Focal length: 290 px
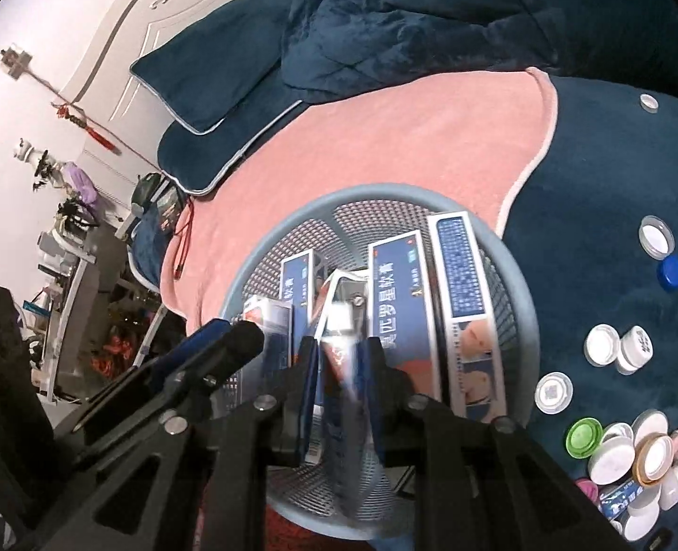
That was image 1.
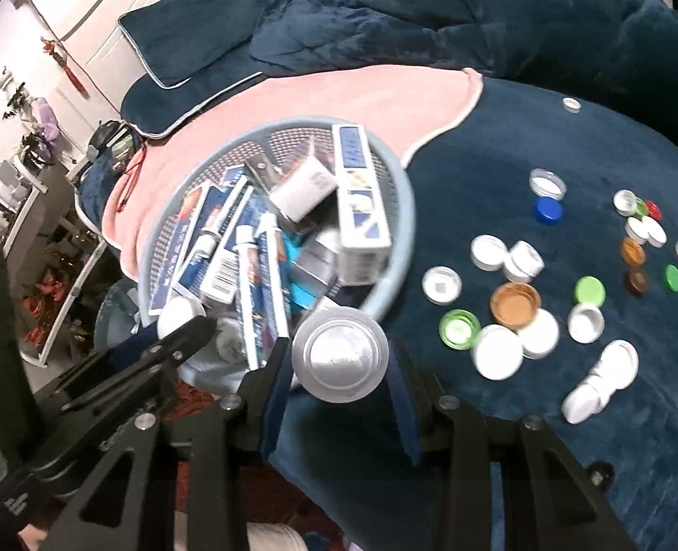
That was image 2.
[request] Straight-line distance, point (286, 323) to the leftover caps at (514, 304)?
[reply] About 168 millimeters
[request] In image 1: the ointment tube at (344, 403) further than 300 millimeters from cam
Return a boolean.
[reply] False
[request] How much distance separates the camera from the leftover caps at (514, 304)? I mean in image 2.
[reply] About 192 millimeters
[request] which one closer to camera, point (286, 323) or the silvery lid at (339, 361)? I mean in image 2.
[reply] The silvery lid at (339, 361)
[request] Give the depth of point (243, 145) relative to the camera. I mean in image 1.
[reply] About 540 millimeters
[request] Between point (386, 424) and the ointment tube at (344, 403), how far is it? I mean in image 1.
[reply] About 50 millimeters
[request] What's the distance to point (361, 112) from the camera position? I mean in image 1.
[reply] About 420 millimeters
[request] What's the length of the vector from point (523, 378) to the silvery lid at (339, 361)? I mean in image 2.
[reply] About 150 millimeters
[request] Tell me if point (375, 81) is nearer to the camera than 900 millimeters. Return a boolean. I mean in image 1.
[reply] True
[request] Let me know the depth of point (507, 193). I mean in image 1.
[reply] About 229 millimeters
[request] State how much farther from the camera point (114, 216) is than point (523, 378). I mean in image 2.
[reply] About 243 millimeters
